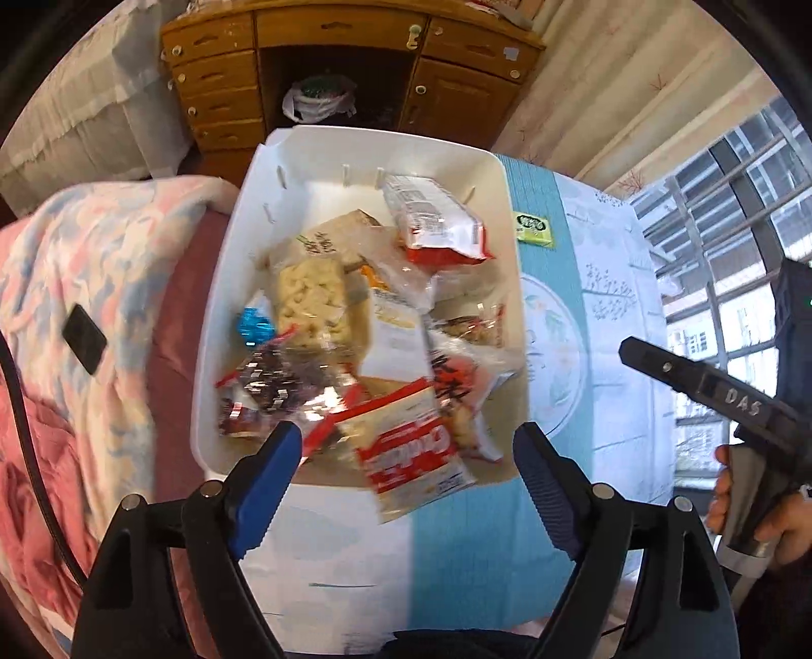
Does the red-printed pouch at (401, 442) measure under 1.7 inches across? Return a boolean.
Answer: false
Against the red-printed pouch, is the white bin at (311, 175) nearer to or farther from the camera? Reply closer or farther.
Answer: farther
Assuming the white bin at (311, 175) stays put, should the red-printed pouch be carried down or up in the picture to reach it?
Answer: up
